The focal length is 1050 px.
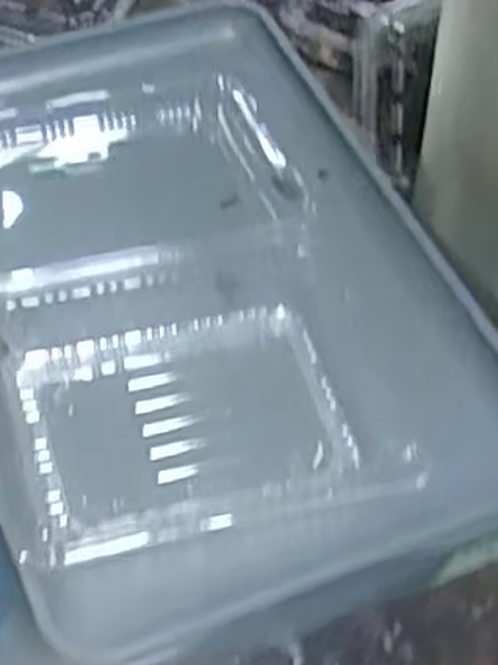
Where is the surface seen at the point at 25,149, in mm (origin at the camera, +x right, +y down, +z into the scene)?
(-117, -96, 543)

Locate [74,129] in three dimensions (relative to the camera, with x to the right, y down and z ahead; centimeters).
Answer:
(-9.3, -10.8, 55.0)

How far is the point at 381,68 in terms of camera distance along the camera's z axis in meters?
0.662

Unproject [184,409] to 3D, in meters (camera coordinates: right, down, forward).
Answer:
(-0.029, 0.034, 0.467)

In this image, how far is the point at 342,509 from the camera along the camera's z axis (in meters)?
0.436

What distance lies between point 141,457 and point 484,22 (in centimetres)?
29.9

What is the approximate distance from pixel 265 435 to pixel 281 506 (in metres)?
0.038

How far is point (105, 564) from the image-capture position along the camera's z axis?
0.418 metres

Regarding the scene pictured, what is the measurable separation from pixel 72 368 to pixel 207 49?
0.695 feet

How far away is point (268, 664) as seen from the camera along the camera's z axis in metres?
0.515

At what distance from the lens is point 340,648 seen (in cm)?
51.9

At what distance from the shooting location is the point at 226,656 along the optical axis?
1.560 feet

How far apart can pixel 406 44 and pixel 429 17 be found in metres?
0.020

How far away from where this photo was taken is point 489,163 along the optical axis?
0.611 meters

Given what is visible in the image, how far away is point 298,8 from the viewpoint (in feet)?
2.394

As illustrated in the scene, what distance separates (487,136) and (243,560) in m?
0.301

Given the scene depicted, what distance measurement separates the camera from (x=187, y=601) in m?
0.411
